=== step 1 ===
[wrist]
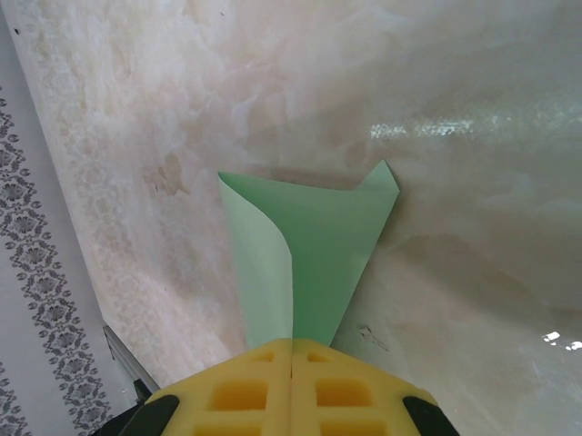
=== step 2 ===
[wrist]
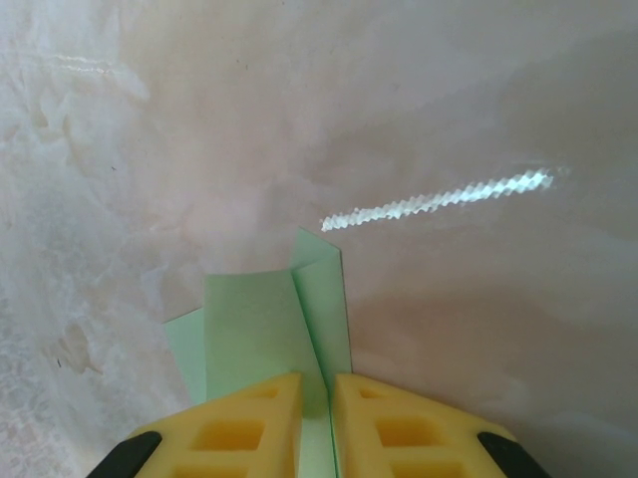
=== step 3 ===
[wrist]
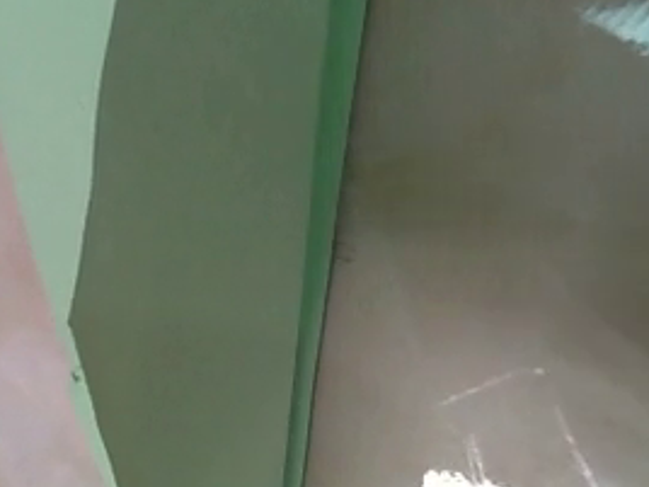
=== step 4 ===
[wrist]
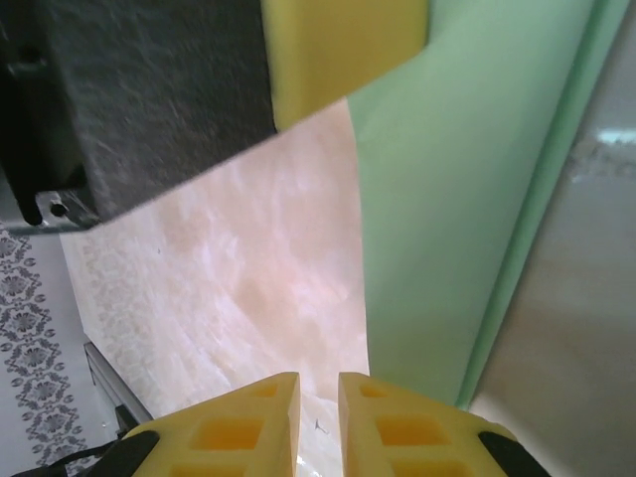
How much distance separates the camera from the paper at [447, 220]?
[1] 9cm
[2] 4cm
[1] 9cm
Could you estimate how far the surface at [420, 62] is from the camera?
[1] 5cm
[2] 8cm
[2] 8cm
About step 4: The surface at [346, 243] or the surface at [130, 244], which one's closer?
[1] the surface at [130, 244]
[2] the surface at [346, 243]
[2] the surface at [346, 243]
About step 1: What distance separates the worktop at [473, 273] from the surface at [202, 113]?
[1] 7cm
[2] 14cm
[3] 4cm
[2] 14cm
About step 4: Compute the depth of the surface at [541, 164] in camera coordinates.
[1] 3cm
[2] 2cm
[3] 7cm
[3] 7cm
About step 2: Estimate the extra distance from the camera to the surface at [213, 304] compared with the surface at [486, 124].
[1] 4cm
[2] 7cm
[1] 4cm
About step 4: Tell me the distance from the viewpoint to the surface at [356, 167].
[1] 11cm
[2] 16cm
[1] 11cm
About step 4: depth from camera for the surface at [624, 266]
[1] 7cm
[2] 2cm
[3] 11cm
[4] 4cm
[1] 7cm
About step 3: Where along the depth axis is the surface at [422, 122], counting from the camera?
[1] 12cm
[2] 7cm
[1] 12cm
